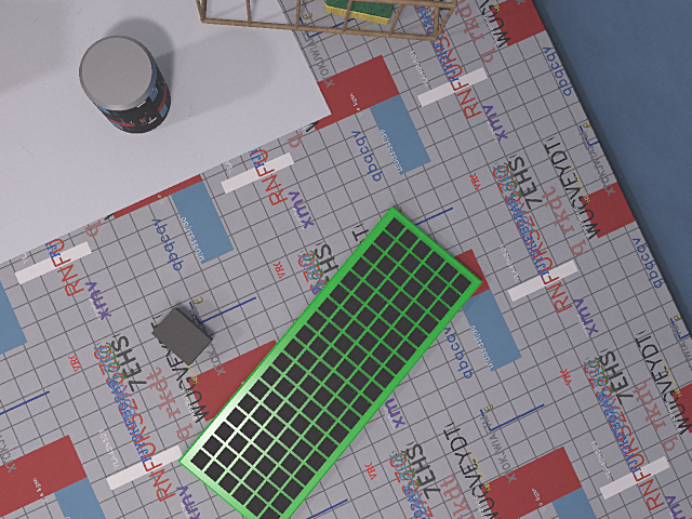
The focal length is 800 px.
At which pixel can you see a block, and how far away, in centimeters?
(182,336), 83.1 centimeters

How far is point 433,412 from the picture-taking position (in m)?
0.88

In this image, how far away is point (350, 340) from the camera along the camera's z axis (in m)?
0.86

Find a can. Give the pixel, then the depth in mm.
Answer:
(124, 83), 763 mm

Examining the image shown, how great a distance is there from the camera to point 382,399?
2.827ft

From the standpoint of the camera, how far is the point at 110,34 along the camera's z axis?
2.870 feet

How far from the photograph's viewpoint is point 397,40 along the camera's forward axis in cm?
90.3

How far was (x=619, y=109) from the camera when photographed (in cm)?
87.4

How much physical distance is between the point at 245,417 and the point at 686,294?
1.679ft

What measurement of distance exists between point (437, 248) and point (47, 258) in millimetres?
423

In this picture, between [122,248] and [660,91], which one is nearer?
[660,91]

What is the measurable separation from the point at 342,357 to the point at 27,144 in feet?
1.35

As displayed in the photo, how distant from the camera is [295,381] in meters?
0.85

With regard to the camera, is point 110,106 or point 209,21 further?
point 209,21

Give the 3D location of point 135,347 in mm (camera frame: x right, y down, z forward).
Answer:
(-227, 95, 857)

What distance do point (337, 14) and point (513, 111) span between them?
226 mm

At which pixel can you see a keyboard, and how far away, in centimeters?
(331,371), 85.9 centimeters

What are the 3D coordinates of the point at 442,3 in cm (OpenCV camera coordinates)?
(9.7, -25.5, 80.0)

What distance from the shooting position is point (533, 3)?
0.92 m
